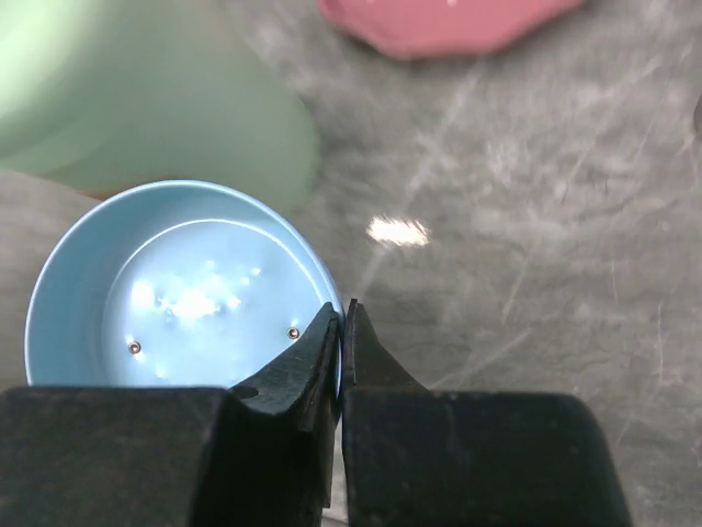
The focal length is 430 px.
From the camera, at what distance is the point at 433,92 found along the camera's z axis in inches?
9.98

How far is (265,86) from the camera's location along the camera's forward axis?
0.211 m

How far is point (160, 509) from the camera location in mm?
29

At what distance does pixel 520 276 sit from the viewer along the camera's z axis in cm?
22.8

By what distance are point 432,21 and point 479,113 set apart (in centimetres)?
6.2

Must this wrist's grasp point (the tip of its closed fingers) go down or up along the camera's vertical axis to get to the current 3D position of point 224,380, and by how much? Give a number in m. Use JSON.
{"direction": "down", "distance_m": 0.026}

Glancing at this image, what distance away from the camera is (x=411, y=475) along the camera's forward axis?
0.098 feet

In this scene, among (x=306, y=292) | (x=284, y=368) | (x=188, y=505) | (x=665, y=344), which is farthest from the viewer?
(x=665, y=344)

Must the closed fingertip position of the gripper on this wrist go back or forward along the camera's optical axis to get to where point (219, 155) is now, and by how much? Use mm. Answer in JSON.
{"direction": "forward", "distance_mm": 43}

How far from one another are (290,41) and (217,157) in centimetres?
13.9

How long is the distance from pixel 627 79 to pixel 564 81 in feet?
0.101

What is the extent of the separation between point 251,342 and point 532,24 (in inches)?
8.22

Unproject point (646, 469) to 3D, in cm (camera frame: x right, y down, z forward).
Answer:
(13.6, 9.9, 20.2)

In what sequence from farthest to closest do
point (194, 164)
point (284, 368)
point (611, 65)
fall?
point (611, 65)
point (194, 164)
point (284, 368)

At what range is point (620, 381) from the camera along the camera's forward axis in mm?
209

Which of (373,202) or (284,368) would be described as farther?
(373,202)

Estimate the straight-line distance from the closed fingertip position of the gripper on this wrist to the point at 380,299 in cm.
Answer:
10.1

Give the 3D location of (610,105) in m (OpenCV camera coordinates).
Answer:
(0.133, -0.082, 0.225)

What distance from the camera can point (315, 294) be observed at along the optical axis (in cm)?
15.4

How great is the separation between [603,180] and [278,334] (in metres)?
0.183

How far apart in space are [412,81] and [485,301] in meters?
0.137

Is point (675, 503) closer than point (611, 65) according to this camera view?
Yes

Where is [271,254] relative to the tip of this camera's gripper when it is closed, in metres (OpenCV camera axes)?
(-0.027, -0.021, 0.007)

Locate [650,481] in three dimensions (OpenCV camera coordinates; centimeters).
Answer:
(13.8, 10.4, 20.1)

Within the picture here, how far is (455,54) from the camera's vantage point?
25.1cm

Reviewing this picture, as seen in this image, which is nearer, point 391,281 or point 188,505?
point 188,505

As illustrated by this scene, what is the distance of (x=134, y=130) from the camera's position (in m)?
0.151
